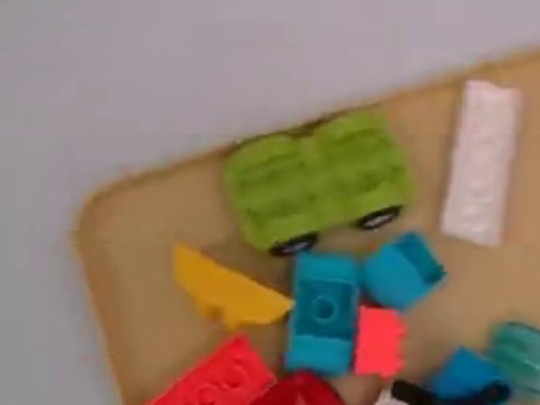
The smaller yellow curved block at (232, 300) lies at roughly 33 cm from the camera.
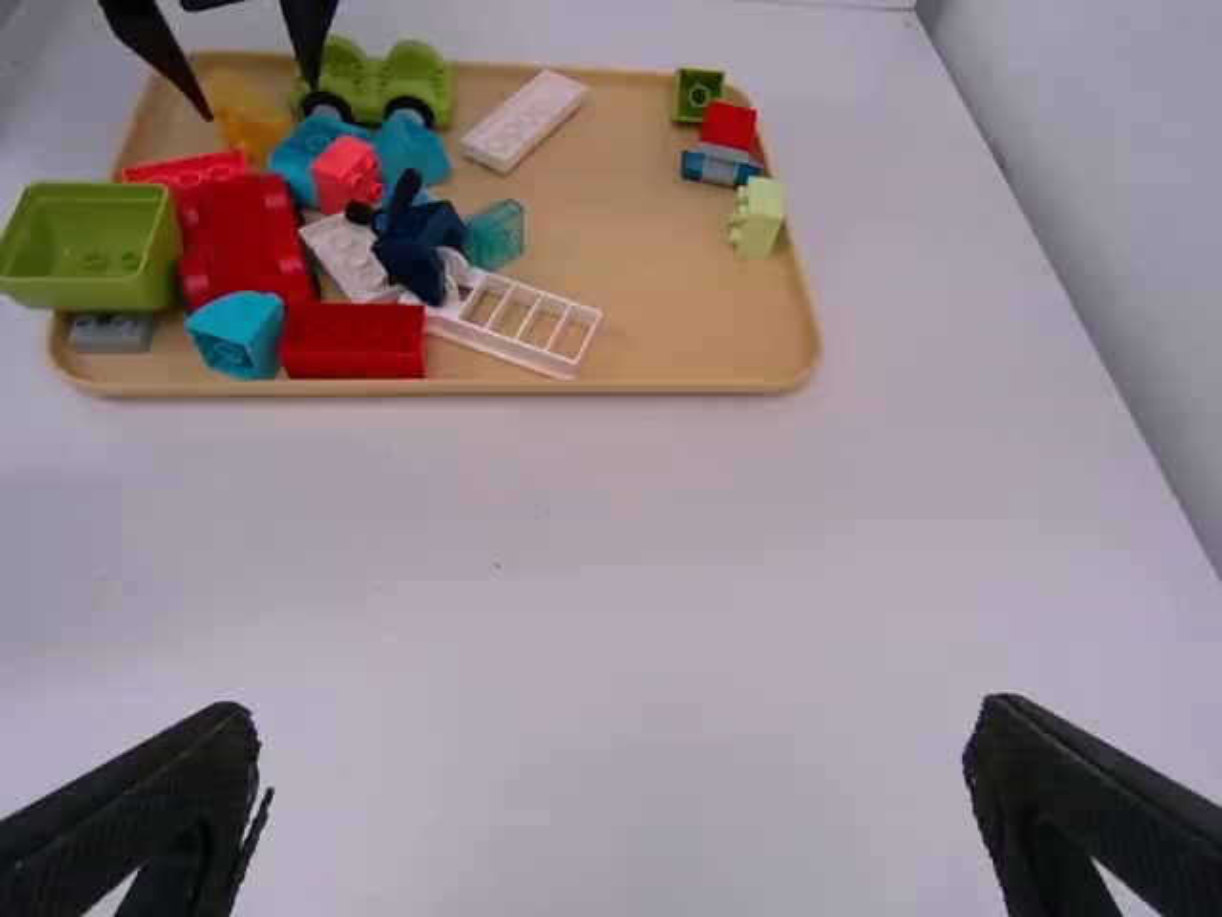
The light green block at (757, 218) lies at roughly 42 cm from the camera.
